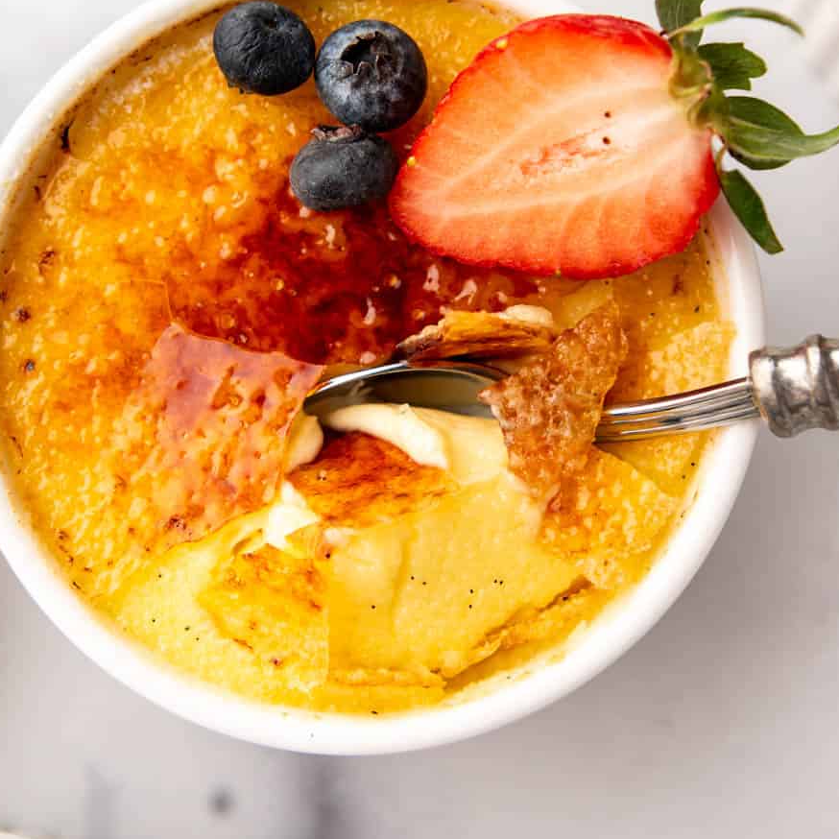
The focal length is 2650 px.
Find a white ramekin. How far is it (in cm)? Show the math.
Location: (127, 652)
Edge pixels: (64, 71), (534, 707)
Apparent span = √((534 − 64)² + (707 − 71)²) = 791 px
Actual span ≈ 8.8 cm
Distance = focal length × actual span / apparent span = 2650 × 8.8 / 791 = 29.5 cm
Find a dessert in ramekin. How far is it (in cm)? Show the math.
Location: (246, 323)
Edge pixels: (25, 116), (585, 676)
Apparent span = √((585 − 25)² + (676 − 116)²) = 792 px
Actual span ≈ 8.9 cm
Distance = focal length × actual span / apparent span = 2650 × 8.9 / 792 = 29.8 cm
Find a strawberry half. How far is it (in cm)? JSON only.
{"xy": [596, 140], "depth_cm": 28.3}
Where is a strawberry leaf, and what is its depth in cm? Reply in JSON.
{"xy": [773, 133], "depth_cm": 27.8}
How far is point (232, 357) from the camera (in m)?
0.297
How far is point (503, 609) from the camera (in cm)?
28.8
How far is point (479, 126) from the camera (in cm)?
28.6
